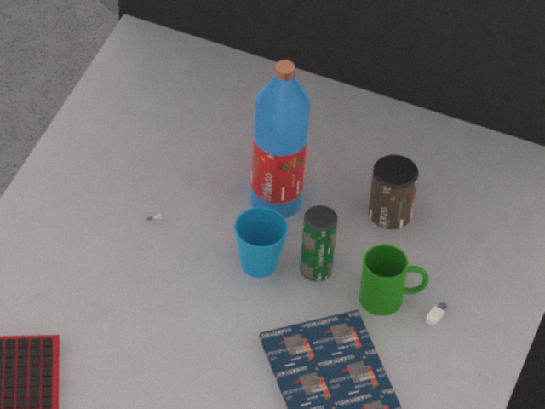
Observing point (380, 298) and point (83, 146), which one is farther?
point (83, 146)

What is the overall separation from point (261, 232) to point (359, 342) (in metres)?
0.254

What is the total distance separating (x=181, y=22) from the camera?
11.540 feet

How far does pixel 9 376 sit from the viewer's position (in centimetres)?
299.8

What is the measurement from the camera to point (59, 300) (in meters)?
3.120

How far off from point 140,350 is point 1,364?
216 mm

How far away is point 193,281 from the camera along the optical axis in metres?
3.157

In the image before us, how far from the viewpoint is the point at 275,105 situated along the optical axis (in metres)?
3.069

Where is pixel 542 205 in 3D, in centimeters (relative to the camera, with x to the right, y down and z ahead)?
(45.4, 0.2, 329.6)

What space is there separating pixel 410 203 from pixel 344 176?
0.518 ft

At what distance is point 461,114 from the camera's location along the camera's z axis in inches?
134.26

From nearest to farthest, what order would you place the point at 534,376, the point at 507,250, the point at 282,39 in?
the point at 507,250, the point at 282,39, the point at 534,376

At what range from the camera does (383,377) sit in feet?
9.940

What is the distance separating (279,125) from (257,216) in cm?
16.5

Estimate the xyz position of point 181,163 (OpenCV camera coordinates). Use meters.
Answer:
(-0.154, -0.070, 3.325)

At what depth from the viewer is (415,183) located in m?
3.182

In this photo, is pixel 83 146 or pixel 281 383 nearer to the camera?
pixel 281 383
